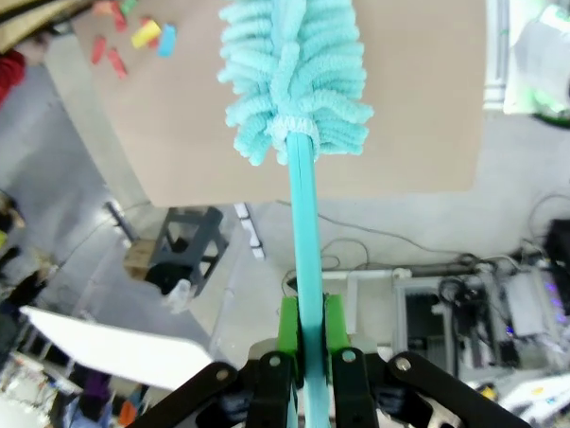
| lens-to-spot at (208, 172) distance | 1.9 feet. |
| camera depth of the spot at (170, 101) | 1.6 feet. |
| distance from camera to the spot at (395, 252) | 6.2 feet. |
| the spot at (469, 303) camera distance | 5.6 feet. |
